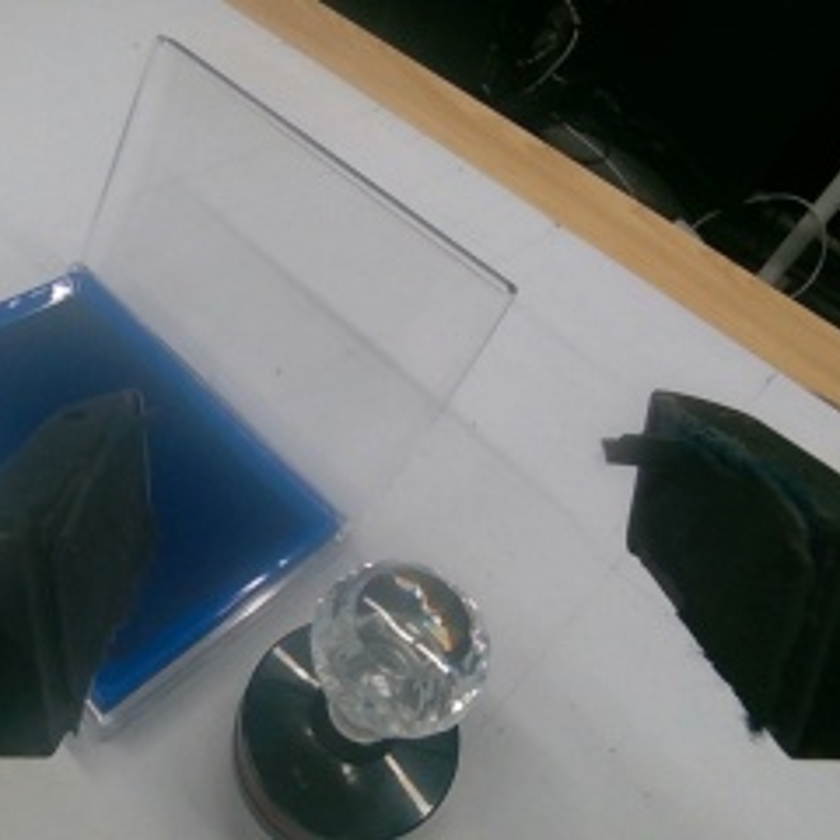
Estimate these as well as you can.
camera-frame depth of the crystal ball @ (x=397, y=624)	14 cm.
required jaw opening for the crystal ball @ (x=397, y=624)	3 cm.
